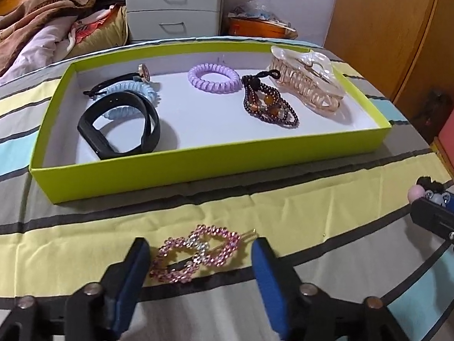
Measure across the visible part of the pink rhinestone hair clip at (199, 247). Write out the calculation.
True size ~ 2.2 cm
Edges: (192, 230), (208, 266)
Size in pixels = sqrt((208 - 192)**2 + (266 - 230)**2) = 39 px
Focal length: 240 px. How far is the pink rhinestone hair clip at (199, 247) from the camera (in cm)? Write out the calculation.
Distance = focal length * true size / size in pixels = 240 * 2.2 / 39 = 13.5 cm
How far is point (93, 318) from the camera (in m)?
0.063
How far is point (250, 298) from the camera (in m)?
0.110
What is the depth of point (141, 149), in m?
0.142
